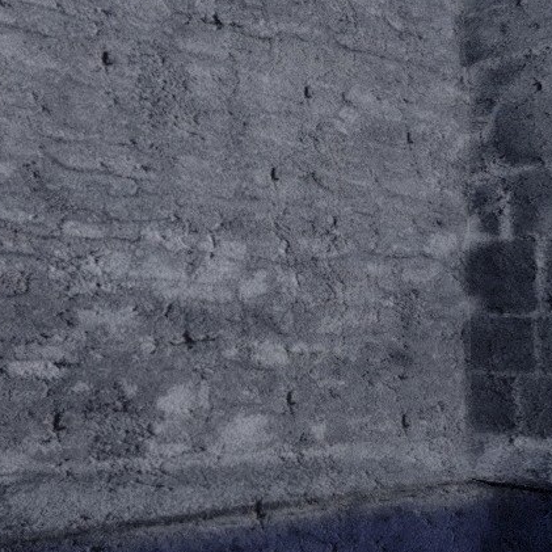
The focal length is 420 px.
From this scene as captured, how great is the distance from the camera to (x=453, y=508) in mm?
1950

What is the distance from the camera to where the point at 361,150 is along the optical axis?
237 centimetres

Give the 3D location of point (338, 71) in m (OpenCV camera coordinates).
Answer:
(0.37, -1.15, 2.41)

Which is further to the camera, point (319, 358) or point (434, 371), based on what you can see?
point (434, 371)

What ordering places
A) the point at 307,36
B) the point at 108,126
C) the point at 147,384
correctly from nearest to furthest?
the point at 147,384
the point at 108,126
the point at 307,36

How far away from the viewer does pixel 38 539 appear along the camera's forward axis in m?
1.55

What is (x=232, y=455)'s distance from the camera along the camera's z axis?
191cm

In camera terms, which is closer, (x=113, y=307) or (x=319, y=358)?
(x=113, y=307)

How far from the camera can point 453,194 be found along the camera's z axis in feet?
8.15

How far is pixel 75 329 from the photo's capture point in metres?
1.84

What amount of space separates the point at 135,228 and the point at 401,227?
140cm

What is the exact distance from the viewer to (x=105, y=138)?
6.62 feet

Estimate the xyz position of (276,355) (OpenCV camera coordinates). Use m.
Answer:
(0.01, 0.39, 2.04)

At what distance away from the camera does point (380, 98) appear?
2459mm

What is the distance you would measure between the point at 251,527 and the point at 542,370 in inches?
66.9

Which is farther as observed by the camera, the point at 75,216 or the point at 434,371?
the point at 434,371

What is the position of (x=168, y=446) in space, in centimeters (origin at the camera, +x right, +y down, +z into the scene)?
(-46, 75, 185)

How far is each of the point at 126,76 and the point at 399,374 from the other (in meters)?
1.99

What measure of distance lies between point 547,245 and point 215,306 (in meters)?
1.85

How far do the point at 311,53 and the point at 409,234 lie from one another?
3.74ft

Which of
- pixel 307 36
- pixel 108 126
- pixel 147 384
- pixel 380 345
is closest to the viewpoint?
pixel 147 384

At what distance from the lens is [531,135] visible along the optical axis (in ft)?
7.88

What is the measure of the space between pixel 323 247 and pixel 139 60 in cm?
124
